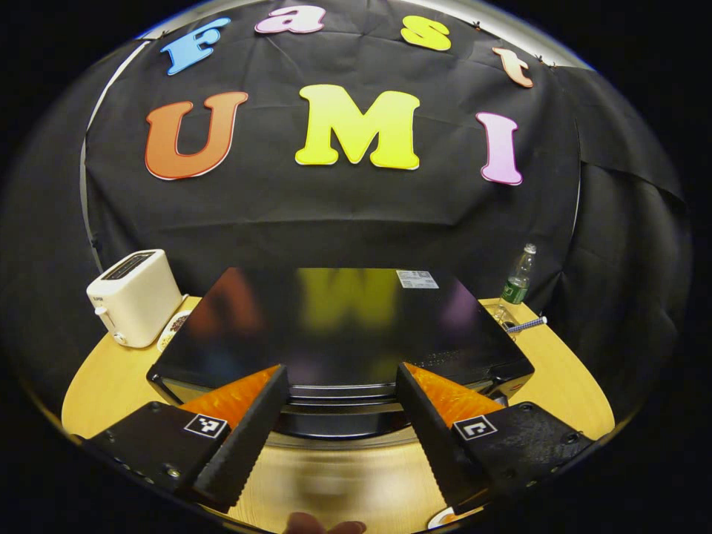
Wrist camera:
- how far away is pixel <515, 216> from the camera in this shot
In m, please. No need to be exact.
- 0.62 m
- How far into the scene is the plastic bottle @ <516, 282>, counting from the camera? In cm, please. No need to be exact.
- 43 cm
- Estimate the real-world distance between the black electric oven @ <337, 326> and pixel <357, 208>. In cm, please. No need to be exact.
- 45 cm
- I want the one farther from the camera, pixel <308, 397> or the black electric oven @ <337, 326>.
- the black electric oven @ <337, 326>
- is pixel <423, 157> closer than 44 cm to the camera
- no
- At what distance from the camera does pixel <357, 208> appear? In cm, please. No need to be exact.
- 58 cm
